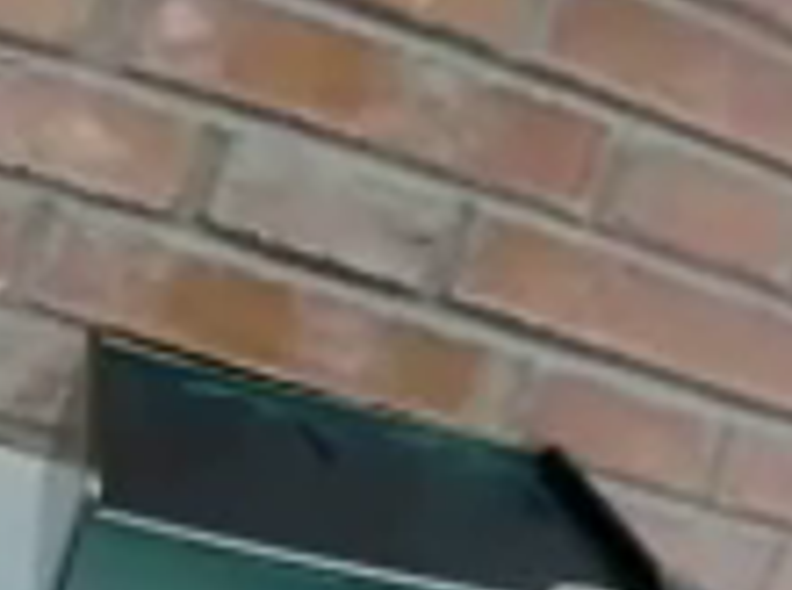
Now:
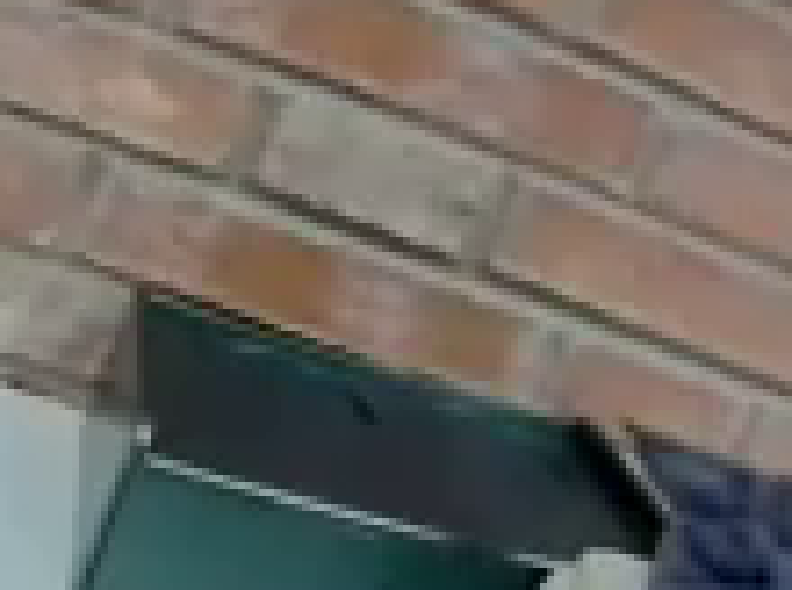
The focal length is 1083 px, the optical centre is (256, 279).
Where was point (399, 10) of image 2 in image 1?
[346, 40]
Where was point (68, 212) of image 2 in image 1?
[19, 258]
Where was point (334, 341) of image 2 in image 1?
[293, 377]
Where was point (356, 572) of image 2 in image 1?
out of view
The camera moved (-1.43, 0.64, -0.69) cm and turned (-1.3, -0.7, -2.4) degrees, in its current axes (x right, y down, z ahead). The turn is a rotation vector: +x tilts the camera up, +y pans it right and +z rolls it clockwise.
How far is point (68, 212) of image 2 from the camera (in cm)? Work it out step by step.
In image 1: (19, 258)
Lens distortion: small
With the camera's turn undone = (19, 258) rotated by (1.3, 0.7, 2.4) degrees = (34, 224)
Disparity in x = 34 - 68 = -34 px
Pixels from centre = 34 - 256 = -222 px
Depth = (focal length * move right - pixels from centre * move ahead) / disparity = (1083 * (-1.43) - (-222) * (-0.69)) / (-34) = (-1548.69 - 153.18) / (-34) = -1701.87 / (-34) = 50.1 cm
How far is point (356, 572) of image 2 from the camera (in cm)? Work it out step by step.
In image 1: out of view, so can't triangulate
Depth by eye ~ 38.9 cm
